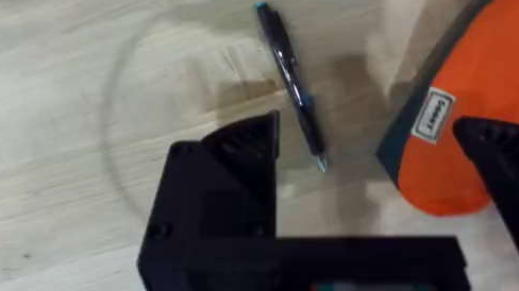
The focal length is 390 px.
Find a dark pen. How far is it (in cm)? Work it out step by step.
Position in the image: (274, 31)
Endpoints: (263, 3), (327, 169)
Apparent size = √((327 - 263)² + (169 - 3)²) = 178 px
Physical size ≈ 14.7 cm
Depth = focal length × physical size / apparent size = 390 × 14.7 / 178 = 32.2 cm
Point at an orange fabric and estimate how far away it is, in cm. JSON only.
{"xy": [503, 72], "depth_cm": 26.0}
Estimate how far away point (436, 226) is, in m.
0.34
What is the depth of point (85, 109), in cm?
31.0
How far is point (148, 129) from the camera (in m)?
0.32
